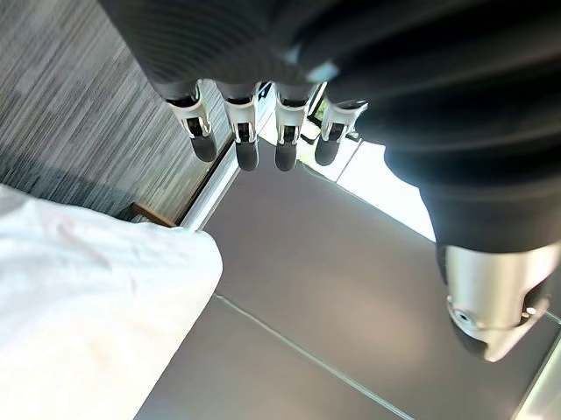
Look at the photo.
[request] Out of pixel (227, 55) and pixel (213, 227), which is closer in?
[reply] pixel (227, 55)
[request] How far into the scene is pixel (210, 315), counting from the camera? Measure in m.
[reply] 1.33 m
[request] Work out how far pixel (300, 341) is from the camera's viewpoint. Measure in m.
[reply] 1.31 m
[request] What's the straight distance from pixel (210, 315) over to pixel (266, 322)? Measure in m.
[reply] 0.27 m
